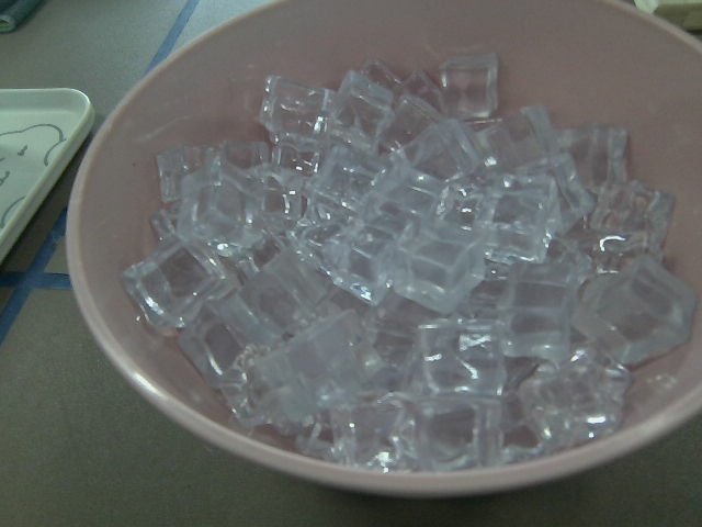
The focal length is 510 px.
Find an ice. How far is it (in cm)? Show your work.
Position in the image: (468, 76)
Opposite edges: (468, 55), (468, 118)
Apparent size = 118 − 55 = 63 px
Actual size ≈ 2.7 cm
Distance = focal length × actual size / apparent size = 510 × 2.7 / 63 = 21.9 cm
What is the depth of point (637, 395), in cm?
13.7
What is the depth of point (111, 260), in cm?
15.1
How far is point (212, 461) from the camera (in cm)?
19.6
